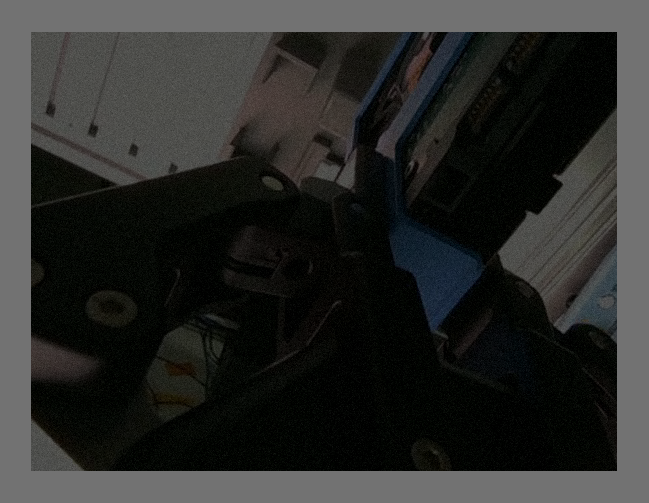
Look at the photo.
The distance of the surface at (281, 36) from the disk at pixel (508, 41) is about 0.36 m.
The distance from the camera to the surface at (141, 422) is 0.07 m.
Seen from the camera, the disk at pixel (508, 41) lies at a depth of 0.11 m.
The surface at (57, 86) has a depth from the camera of 0.50 m.
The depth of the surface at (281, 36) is 0.44 m.
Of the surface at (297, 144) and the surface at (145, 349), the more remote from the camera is the surface at (297, 144).
